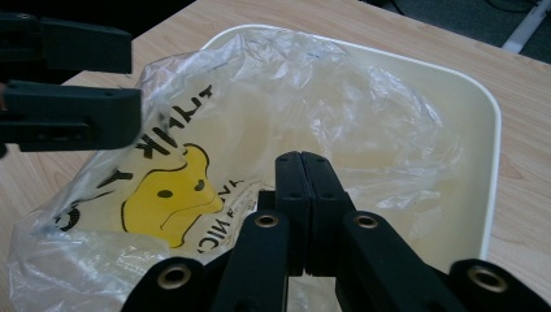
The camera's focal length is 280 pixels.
Prompt: Please report the distance between the lens and the surface at (146, 167). Give it in m.
Response: 0.136

Prompt: Guess how far the surface at (50, 137) is from the lens. Give it in m.
Response: 0.096

Prompt: Estimate how far from the lens the surface at (95, 115) is. Give it in m.
Response: 0.098

Prompt: The surface at (517, 115) vs the surface at (159, 156): is the first one farther from the camera? Write 1 for yes and 0 for no.
Response: 1

Prompt: For the log: distance between the surface at (146, 167) and the surface at (159, 156) (m)?
Response: 0.008

Prompt: distance from camera to the surface at (298, 181) (m)?
Response: 0.088

Prompt: From this vantage point, how far off is the surface at (229, 14) (m)?
Response: 0.441

Prompt: Determine the distance from the surface at (517, 115) to the surface at (229, 14). Give it in m.
Response: 0.400

